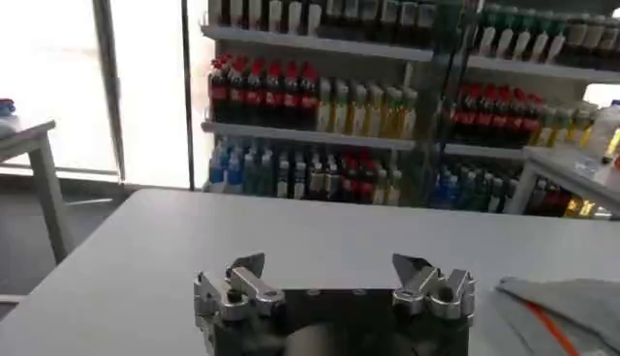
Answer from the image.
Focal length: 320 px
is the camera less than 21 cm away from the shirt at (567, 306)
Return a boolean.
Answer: False
